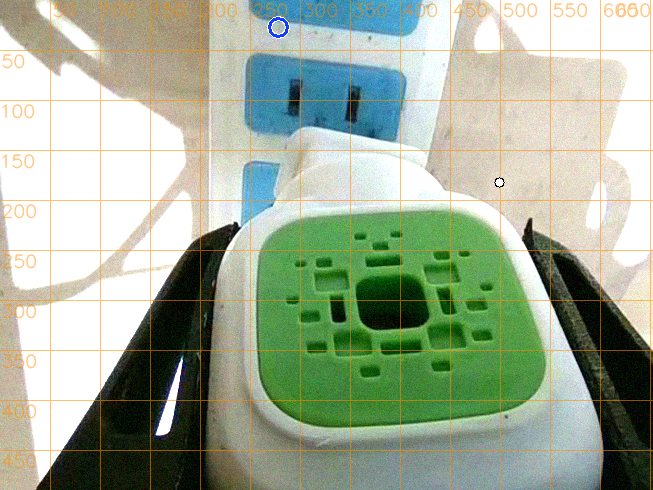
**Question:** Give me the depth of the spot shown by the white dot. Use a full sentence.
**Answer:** The distance from the camera to the spot shown by the white dot is 0.195m.

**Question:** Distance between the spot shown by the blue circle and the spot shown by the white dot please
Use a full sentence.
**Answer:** The spot shown by the white dot lies at a distance from the spot shown by the blue circle of about 0.085m.

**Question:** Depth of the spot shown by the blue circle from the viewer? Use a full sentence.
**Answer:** The camera sees the spot shown by the blue circle at a depth of 0.149m.

